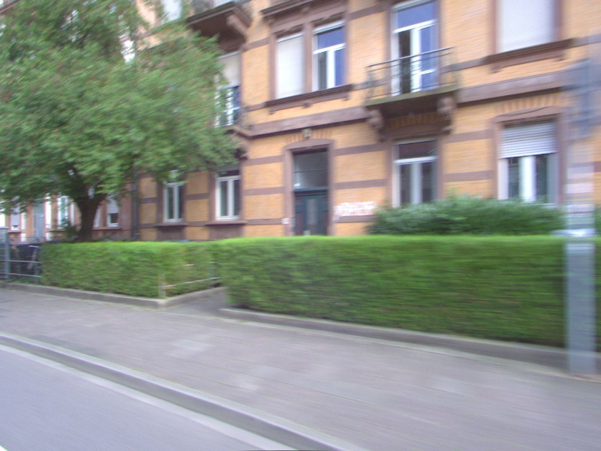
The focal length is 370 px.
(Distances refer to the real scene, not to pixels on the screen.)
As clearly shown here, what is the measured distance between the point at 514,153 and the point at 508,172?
519 mm

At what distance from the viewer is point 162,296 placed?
6938 millimetres

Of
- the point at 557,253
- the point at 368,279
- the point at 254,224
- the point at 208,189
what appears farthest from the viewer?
the point at 208,189

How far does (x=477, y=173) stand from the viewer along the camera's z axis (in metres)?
9.39

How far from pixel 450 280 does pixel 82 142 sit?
7172 millimetres

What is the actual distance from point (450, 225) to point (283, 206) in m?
5.31

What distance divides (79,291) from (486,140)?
10289 millimetres

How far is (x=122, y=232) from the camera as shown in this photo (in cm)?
1460

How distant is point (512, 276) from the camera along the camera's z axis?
13.4ft

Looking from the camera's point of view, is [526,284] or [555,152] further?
[555,152]

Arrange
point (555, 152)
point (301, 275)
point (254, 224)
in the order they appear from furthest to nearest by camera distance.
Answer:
point (254, 224) → point (555, 152) → point (301, 275)

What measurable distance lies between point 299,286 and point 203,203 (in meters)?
8.59

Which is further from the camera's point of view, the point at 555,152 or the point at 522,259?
the point at 555,152

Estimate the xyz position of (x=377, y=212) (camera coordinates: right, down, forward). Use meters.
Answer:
(1.99, -0.31, 9.70)

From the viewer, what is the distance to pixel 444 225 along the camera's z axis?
26.1 ft

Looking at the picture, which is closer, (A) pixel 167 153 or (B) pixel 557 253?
(B) pixel 557 253

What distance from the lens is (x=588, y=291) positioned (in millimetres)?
3808

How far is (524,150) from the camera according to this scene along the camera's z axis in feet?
30.1

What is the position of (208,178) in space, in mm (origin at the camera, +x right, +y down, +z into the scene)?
(-3260, -1596, 12964)

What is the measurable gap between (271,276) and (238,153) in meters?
7.64

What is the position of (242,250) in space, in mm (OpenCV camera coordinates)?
(-935, 389, 5837)

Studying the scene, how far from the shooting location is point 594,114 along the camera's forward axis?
3612mm

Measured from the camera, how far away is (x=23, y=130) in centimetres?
674
